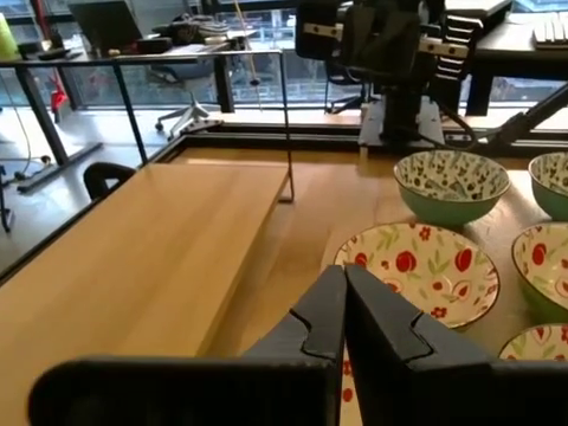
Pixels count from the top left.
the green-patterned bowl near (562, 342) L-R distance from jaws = 15.2 cm right.
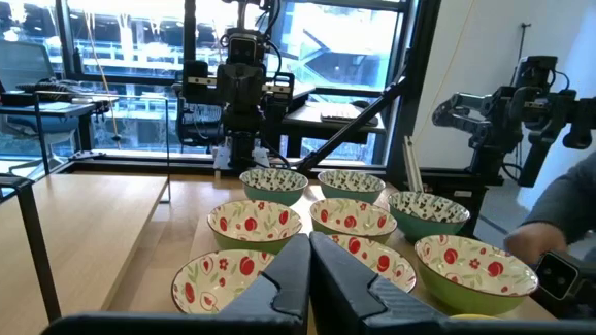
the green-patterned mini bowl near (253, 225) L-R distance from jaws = 3.4 cm left.
